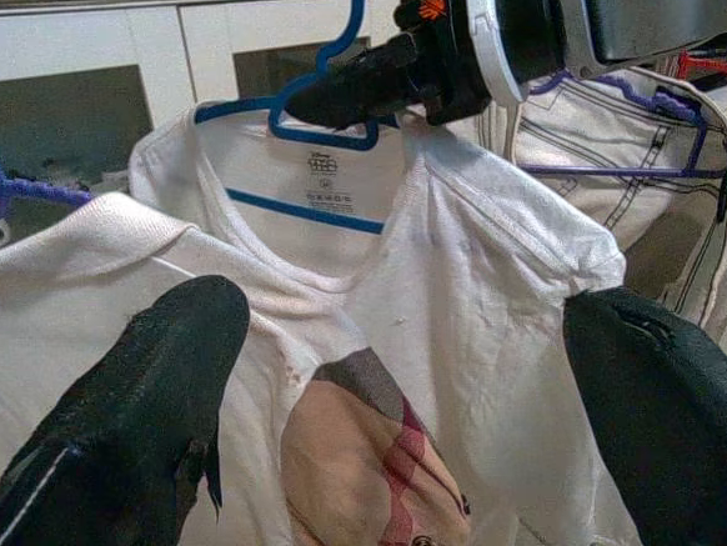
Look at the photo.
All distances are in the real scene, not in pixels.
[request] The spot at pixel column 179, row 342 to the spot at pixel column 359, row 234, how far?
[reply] Approx. 26.5 cm
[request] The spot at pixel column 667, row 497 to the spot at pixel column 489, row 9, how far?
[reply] Approx. 19.7 cm
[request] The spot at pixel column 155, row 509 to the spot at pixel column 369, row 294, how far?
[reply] Approx. 24.1 cm
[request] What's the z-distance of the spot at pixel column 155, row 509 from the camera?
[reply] Approx. 6.7 cm
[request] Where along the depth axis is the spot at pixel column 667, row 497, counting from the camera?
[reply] Approx. 6.9 cm
